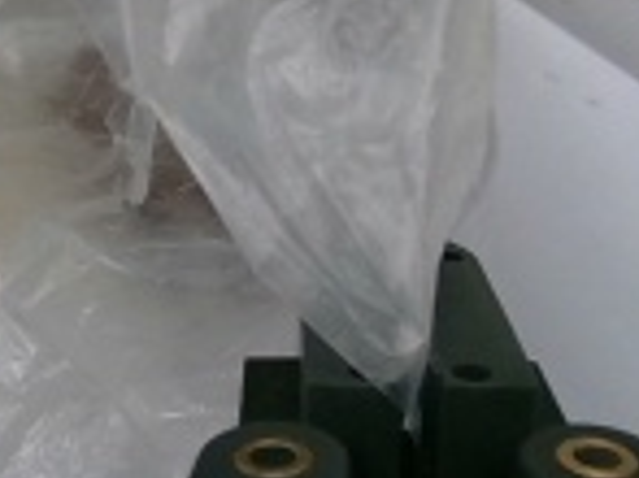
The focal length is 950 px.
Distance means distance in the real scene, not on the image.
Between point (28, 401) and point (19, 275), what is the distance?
26 millimetres

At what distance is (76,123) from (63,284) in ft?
0.117

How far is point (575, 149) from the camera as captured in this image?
0.165 meters

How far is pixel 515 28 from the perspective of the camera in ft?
0.613

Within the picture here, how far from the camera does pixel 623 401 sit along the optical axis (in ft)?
0.442

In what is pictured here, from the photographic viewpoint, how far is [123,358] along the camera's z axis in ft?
0.491

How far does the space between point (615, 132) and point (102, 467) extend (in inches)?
4.04

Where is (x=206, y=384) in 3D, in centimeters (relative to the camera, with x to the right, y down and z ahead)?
(-1.7, 2.3, 14.5)

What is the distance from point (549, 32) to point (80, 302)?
10.2 centimetres

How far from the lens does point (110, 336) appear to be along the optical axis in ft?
0.500

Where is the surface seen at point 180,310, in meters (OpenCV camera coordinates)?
(-0.023, 0.012, 0.154)

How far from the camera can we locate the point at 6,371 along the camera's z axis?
151mm

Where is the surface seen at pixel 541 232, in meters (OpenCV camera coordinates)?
(0.036, -0.001, 0.155)

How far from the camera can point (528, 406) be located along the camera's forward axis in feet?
0.253

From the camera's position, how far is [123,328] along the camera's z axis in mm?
153

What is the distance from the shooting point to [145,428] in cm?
14.1
